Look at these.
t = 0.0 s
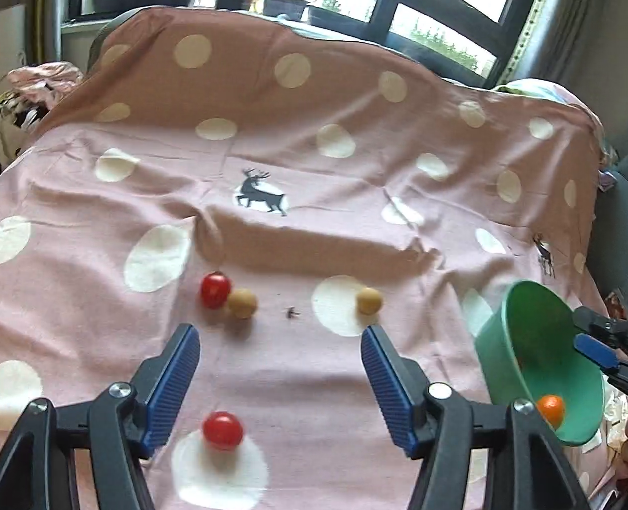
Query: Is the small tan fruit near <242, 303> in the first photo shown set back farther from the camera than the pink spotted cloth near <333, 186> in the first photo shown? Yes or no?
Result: no
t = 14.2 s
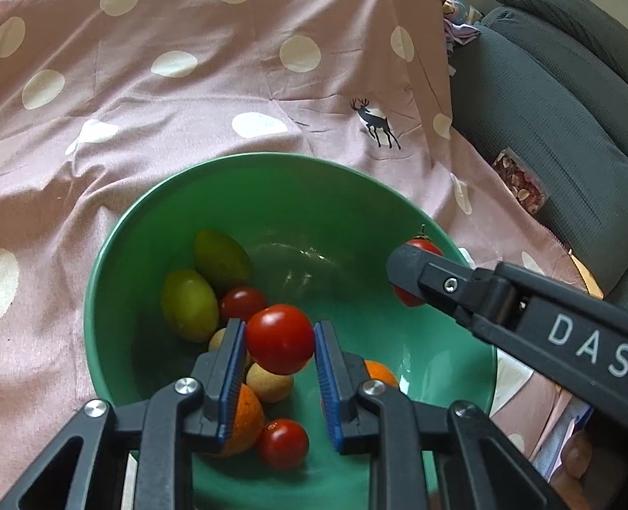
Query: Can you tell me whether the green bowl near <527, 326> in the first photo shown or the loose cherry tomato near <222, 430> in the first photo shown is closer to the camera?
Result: the loose cherry tomato
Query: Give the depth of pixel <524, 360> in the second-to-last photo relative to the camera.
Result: approximately 308 mm
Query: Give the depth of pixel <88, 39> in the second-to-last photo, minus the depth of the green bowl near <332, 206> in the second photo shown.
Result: 408 mm
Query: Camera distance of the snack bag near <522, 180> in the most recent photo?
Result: approximately 443 mm
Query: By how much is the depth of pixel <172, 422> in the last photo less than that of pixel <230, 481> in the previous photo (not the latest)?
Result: 99 mm
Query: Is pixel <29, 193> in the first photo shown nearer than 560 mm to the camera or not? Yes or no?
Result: yes
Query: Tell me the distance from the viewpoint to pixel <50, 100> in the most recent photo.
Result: approximately 242 mm
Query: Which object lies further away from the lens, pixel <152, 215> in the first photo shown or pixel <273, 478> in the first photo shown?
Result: pixel <152, 215> in the first photo shown
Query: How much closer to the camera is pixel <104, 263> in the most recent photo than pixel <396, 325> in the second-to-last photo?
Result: 189 mm
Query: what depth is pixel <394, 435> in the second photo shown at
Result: approximately 61 mm
